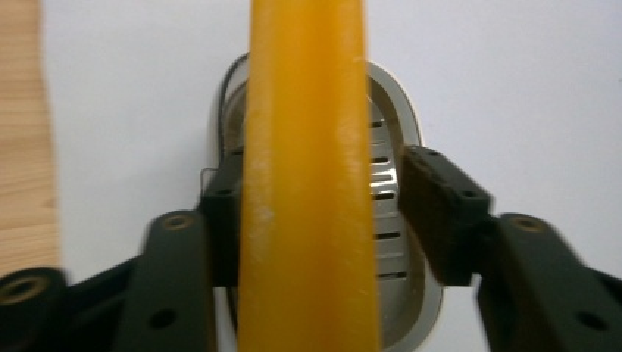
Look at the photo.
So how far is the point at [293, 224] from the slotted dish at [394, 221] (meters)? about 0.057m
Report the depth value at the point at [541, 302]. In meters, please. about 0.050m
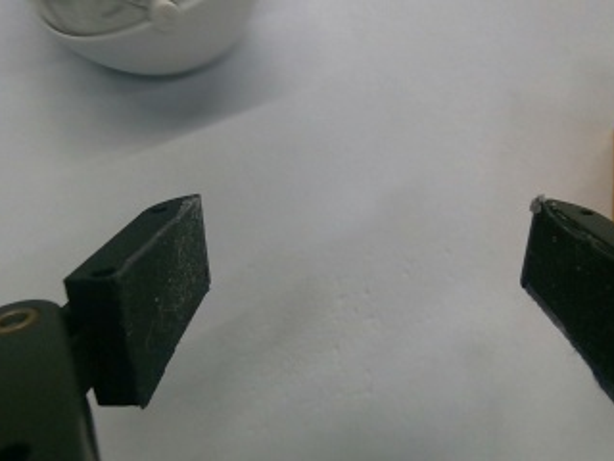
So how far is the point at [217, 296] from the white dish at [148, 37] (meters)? about 0.091m
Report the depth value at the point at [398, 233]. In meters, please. about 0.159m
